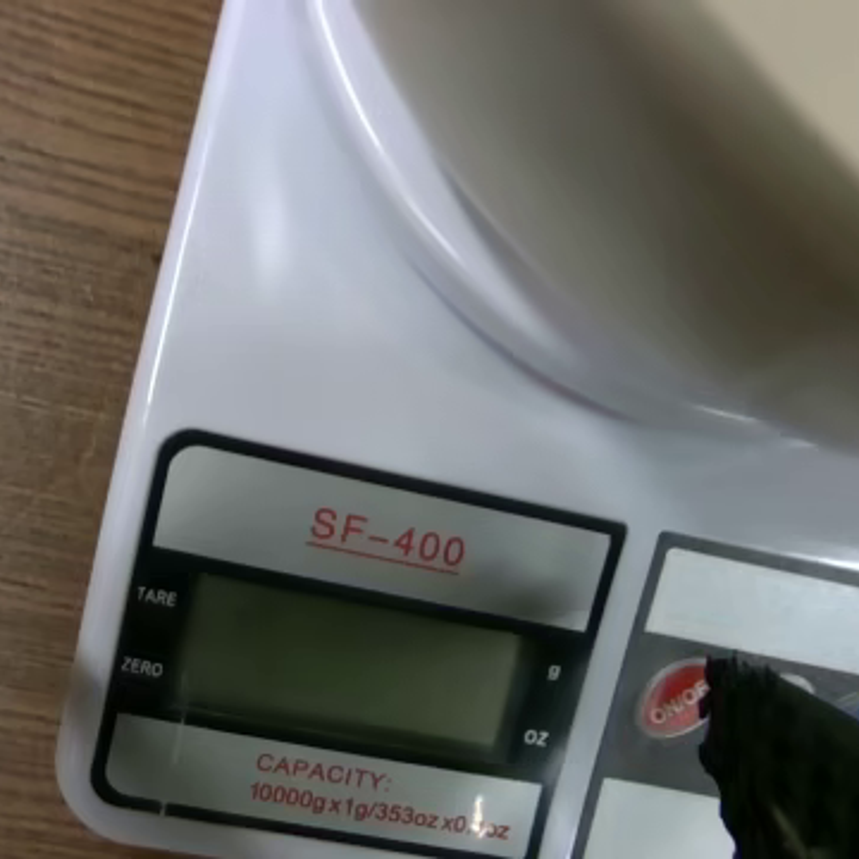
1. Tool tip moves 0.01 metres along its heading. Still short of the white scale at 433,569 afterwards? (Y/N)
Y.
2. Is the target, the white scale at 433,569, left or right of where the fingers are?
right
